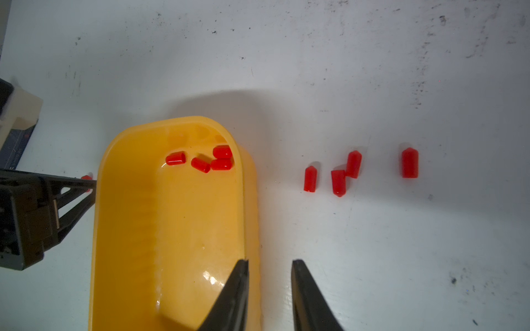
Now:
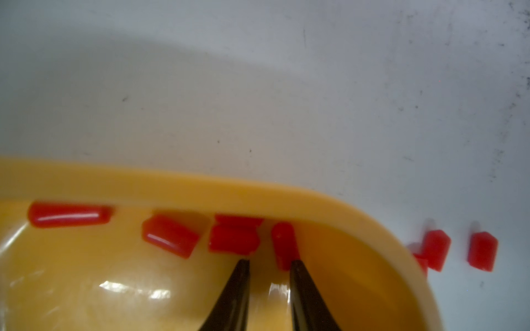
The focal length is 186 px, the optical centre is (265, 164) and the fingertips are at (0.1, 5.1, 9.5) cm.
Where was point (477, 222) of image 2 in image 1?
[407, 143]
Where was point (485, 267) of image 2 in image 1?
[412, 175]
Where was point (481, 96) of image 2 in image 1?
[384, 51]
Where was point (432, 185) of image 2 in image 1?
[348, 123]
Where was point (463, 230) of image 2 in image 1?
[391, 151]
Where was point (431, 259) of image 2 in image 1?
[350, 171]
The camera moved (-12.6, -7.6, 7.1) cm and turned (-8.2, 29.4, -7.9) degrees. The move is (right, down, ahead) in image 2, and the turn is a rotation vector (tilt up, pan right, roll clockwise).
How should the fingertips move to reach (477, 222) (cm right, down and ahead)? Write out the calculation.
Match in image 1: (407, 143)
Lens distortion: small
Without the rotation = (407, 143) rotated by (8.2, -29.4, 7.9) degrees = (295, 132)
Shift in x = 295 - 477 = -182 px
Pixels from centre = 295 - 265 = 30 px
Depth = (focal length * move right - pixels from centre * move ahead) / shift = (186 * (-12.6) - 30 * 7.1) / (-182) = (-2343.6 - 213) / (-182) = -2556.6 / (-182) = 14.0 cm
Right of the camera: about 16.0 cm
Down from the camera: about 4.1 cm
Offset = (right, down, depth) - fingertips = (16.0, 4.1, 14.0) - (0.1, 5.1, 9.5) = (15.9, -1.0, 4.5) cm
Between the fingers? no
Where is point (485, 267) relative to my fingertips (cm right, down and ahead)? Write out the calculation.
Match in image 1: (412, 175)
Lens distortion: small
Without the rotation = (412, 175) rotated by (8.2, -29.4, 7.9) degrees = (294, 159)
Shift in x = 294 - 485 = -191 px
Pixels from centre = 294 - 265 = 29 px
Depth = (focal length * move right - pixels from centre * move ahead) / shift = (186 * (-12.6) - 29 * 7.1) / (-191) = (-2343.6 - 205.9) / (-191) = -2549.5 / (-191) = 13.3 cm
Right of the camera: about 15.8 cm
Down from the camera: about 6.9 cm
Offset = (right, down, depth) - fingertips = (15.8, 6.9, 13.3) - (0.1, 5.1, 9.5) = (15.7, 1.8, 3.8) cm
Between the fingers? no
